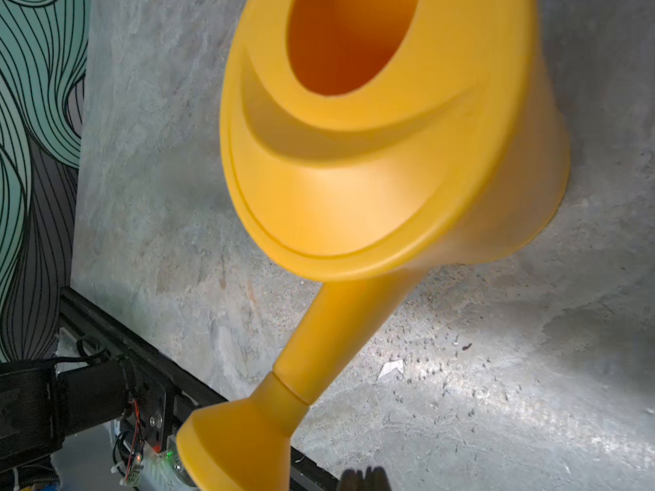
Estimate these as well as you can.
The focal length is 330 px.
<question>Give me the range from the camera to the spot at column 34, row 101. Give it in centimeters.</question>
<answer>The camera is 53.2 cm from the spot at column 34, row 101.</answer>
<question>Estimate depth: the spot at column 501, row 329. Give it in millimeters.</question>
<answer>I'd say 162 mm.</answer>
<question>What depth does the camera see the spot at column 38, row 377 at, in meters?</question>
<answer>Looks like 0.343 m.</answer>
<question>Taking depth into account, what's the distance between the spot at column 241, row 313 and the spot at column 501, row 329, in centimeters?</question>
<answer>Best guess: 22.2 cm.</answer>
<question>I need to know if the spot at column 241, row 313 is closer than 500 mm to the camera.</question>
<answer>yes</answer>
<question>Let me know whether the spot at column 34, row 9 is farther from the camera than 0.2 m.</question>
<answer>yes</answer>
